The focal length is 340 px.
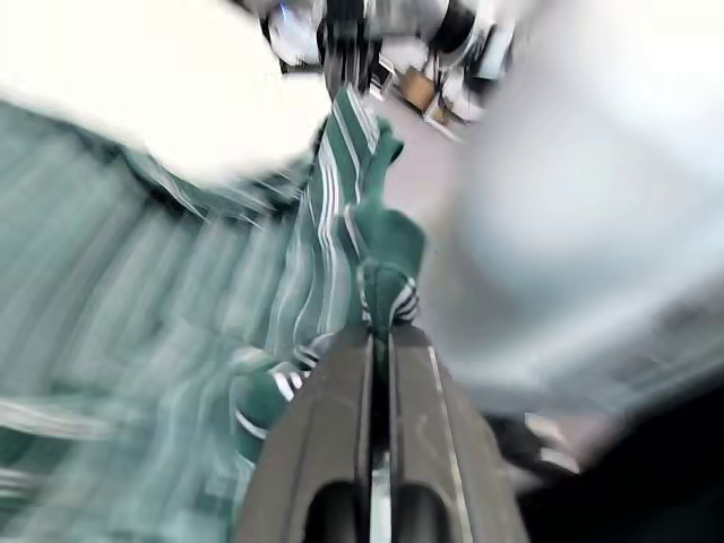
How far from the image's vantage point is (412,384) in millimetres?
66

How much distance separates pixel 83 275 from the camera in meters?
0.191

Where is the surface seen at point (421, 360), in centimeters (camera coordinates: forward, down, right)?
(7.1, 1.4, 1.1)

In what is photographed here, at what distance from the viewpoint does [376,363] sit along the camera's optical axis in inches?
2.95

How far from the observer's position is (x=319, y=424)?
0.198 feet

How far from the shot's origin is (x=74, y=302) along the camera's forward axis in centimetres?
18.2

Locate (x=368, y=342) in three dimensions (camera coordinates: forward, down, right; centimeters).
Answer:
(7.7, 1.1, 0.0)

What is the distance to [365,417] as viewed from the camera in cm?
6.1

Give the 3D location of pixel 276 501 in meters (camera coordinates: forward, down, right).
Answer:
(0.055, 0.033, -0.015)

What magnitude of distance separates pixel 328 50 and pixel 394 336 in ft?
0.983

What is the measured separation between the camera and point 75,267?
0.631 ft

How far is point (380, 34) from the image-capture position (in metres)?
0.297

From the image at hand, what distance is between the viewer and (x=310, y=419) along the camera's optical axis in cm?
6.1
